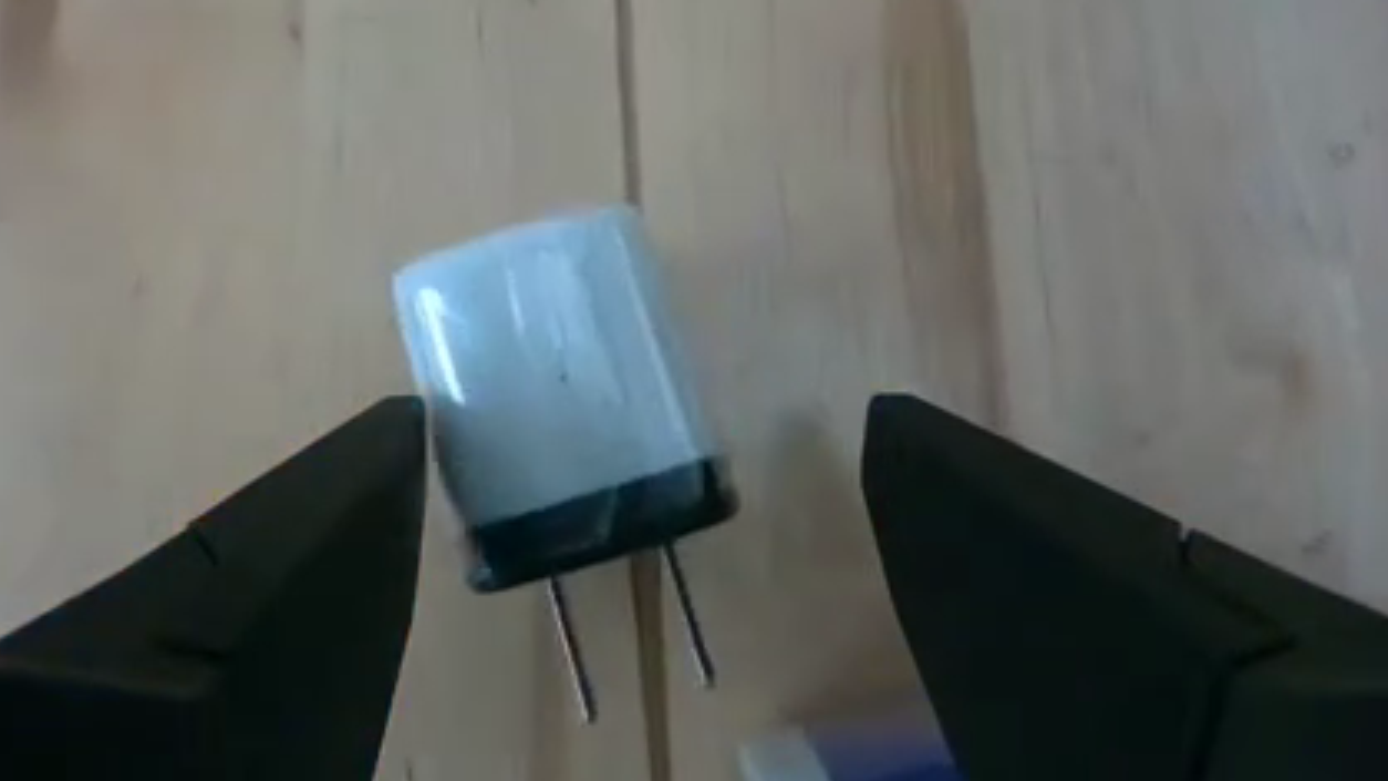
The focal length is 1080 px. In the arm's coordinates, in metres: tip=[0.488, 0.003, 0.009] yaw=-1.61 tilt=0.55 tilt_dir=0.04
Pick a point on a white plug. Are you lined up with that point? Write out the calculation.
White plug: at (552, 410)
Spot straight below the gripper: (653, 433)
Error right in the picture ≈ -0.010 m
Error up in the picture ≈ 0.002 m
Picture right, in the arm's axes = (cos(yaw), sin(yaw)) = (cos(-1.61), sin(-1.61)) = (-0.039, -0.999)
Picture up, in the arm's axes = (-sin(yaw), cos(yaw)) = (0.999, -0.039)
Move = error right × picture right + error up × picture up = -0.010 × (-0.039, -0.999) + 0.002 × (0.999, -0.039) = (0.002, 0.010) m
Target = tip + move = (0.488, 0.003) + (0.002, 0.010) = (0.490, 0.013) m
Length of the move = √(0.002² + 0.010²) = 0.010 m
Lined up (within 0.02 m)? 0.010 < 0.02, so yes
